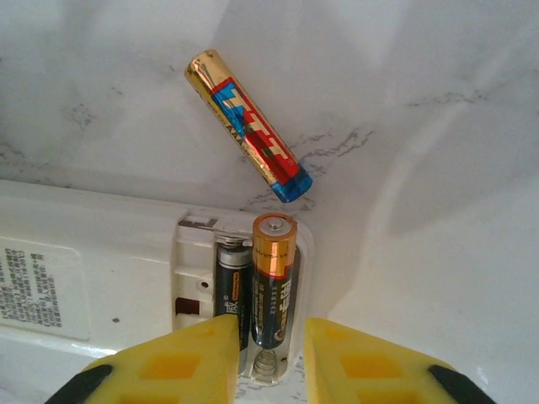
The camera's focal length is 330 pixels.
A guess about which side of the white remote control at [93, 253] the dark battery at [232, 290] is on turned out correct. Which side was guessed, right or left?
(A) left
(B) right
(B) right
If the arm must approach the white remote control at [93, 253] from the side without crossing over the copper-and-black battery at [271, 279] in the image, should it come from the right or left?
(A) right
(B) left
(B) left
